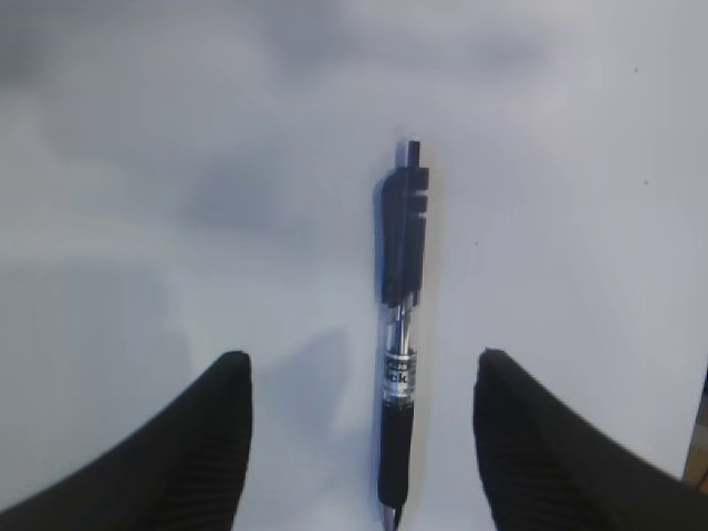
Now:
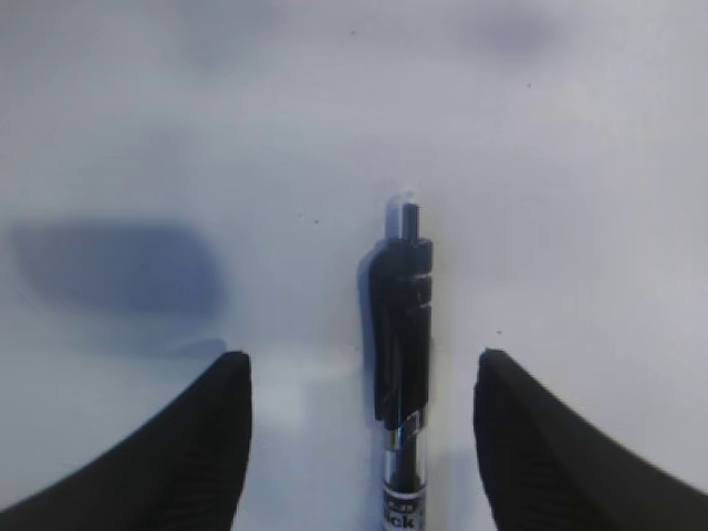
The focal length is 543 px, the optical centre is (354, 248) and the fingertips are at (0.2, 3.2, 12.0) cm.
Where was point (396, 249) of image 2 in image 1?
[402, 172]
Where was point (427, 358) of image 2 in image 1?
[422, 254]
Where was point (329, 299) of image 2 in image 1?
[350, 210]
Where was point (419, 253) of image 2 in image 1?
[419, 176]
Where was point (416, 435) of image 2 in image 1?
[411, 310]
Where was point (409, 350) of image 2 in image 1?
[409, 246]
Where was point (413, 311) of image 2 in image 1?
[413, 216]
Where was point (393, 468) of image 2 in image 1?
[393, 337]
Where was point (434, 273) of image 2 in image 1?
[429, 193]
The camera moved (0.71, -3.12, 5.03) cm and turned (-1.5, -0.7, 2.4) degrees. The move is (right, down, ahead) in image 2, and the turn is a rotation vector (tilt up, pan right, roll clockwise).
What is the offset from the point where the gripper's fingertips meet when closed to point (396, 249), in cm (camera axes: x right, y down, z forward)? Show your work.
In image 1: (402, 172)
Lens distortion: small
With the camera's turn undone = (402, 172) rotated by (1.5, 0.7, -2.4) degrees = (405, 155)
Disparity in y = 155 − 249 = -94 px
Pixels from centre = 155 − 248 = -93 px
Depth = (focal length × move down − pixels from centre × move ahead) / disparity = (543 × (-3.12) − (-93) × 5.03) / (-94) = (-1694.16 − (-467.79)) / (-94) = -1226.37 / (-94) = 13.0 cm
Right of the camera = (x − centre x) × depth / focal length = (396 − 354) × 13.0 / 543 = 1.0 cm
Down from the camera = (y − centre y) × depth / focal length = (249 − 248) × 13.0 / 543 = 0.0 cm
Offset = (right, down, depth) − fingertips = (1.0, 0.0, 13.0) − (0.2, 3.2, 12.0) = (0.8, -3.2, 1.0) cm
If I closed now, would that point be between the fingertips? no
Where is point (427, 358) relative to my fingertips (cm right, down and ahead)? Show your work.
In image 1: (422, 254)
Lens distortion: small
With the camera's turn undone = (422, 254) rotated by (1.5, 0.7, -2.4) degrees = (429, 237)
Disparity in y = 237 − 358 = -121 px
Pixels from centre = 237 − 248 = -11 px
Depth = (focal length × move down − pixels from centre × move ahead) / disparity = (543 × (-3.12) − (-11) × 5.03) / (-121) = (-1694.16 − (-55.33)) / (-121) = -1638.83 / (-121) = 13.5 cm
Right of the camera = (x − centre x) × depth / focal length = (427 − 354) × 13.5 / 543 = 1.8 cm
Down from the camera = (y − centre y) × depth / focal length = (358 − 248) × 13.5 / 543 = 2.7 cm
Offset = (right, down, depth) − fingertips = (1.8, 2.7, 13.5) − (0.2, 3.2, 12.0) = (1.6, -0.5, 1.5) cm
If I closed now, would that point be between the fingertips? no
